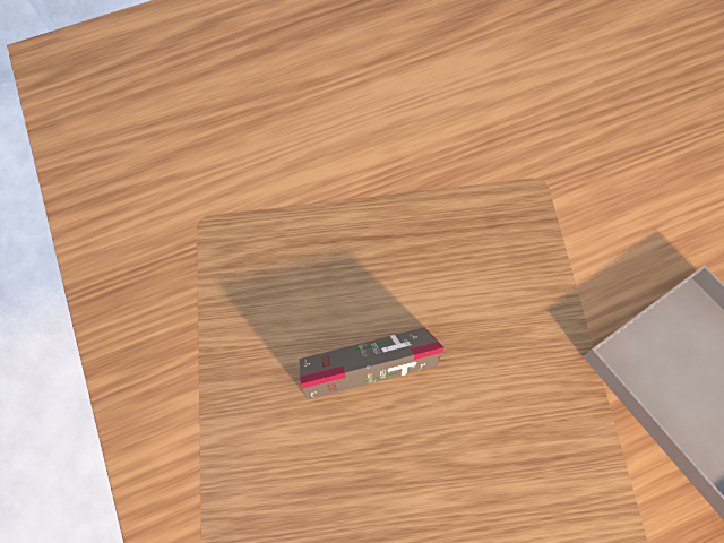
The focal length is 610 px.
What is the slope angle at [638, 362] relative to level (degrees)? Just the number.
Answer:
0
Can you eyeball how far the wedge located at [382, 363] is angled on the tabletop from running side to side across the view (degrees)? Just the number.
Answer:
14
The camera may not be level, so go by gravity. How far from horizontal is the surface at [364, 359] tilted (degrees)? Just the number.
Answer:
58
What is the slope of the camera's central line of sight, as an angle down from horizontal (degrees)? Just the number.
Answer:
67
